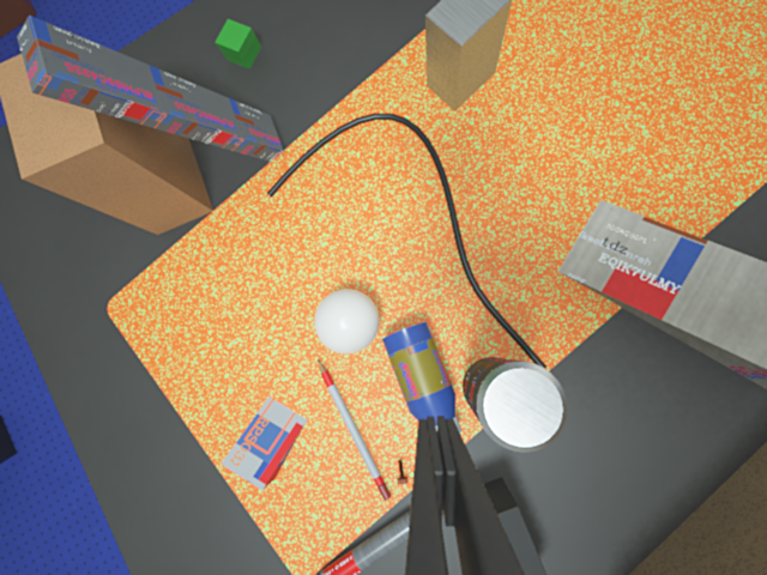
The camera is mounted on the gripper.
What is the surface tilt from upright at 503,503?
0°

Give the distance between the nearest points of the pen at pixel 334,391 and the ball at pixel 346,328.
2.4 cm

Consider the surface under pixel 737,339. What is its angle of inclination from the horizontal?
16°

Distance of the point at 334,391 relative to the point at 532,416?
19.4 cm

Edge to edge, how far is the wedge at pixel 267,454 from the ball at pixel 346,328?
7.4 cm

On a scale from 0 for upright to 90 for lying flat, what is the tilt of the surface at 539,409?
90°

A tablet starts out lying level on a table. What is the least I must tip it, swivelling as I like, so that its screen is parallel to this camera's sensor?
10°

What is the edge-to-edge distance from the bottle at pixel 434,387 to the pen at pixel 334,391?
5.3 cm

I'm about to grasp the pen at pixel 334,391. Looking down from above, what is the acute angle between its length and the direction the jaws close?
62°

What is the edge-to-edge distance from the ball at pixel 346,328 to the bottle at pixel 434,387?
0.6 cm

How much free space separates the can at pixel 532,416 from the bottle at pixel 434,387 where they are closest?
0.7 cm

